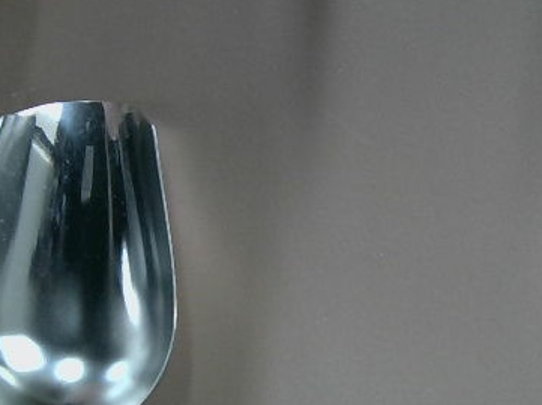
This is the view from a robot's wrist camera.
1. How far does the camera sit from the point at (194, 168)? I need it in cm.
31.8 centimeters, roughly.
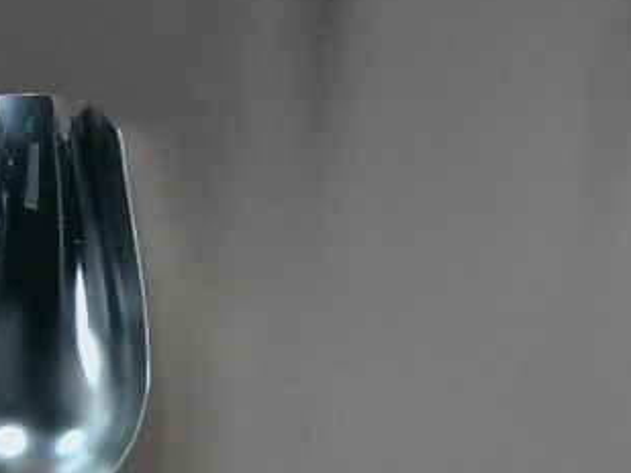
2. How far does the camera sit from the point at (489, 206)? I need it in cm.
33.3 centimeters, roughly.
